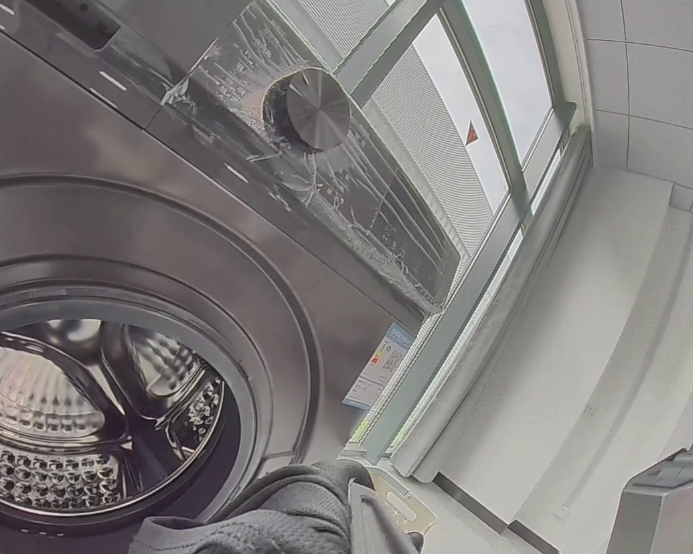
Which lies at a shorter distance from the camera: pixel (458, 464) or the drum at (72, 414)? drum at (72, 414)
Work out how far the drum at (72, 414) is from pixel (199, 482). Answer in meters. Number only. 0.304
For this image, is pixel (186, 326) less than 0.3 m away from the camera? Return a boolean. True
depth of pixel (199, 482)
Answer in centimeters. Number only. 34.1
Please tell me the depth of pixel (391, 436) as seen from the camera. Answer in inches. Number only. 79.5
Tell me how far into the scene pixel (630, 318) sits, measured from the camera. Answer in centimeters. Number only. 195.7
